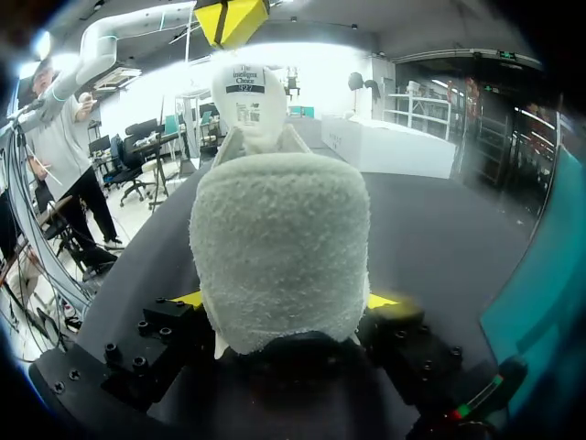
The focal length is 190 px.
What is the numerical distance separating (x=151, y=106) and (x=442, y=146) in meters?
4.875

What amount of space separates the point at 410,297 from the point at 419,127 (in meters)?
4.577

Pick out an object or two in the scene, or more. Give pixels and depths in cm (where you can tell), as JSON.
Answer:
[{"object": "tongue", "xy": [243, 91]}, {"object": "shoe", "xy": [275, 237], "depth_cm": 5.4}]

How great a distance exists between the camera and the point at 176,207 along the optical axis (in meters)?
0.271

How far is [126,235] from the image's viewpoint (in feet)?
4.803

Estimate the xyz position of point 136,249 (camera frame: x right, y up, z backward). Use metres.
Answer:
(-0.186, -0.034, -0.186)

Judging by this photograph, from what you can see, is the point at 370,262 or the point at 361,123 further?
the point at 361,123

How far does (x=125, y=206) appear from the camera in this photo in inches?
80.29

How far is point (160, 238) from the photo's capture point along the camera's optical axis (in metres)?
0.203

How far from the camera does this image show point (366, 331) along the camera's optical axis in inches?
2.90

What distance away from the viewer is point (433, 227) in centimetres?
20.2

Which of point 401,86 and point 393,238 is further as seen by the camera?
point 401,86

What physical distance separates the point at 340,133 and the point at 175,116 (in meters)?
1.949

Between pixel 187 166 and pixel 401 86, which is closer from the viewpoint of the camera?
pixel 187 166

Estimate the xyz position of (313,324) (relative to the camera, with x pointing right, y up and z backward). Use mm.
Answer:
(9, -36, -61)

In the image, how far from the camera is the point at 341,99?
377.3cm

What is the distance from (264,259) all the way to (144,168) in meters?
2.773

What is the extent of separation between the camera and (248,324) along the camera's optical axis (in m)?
0.062
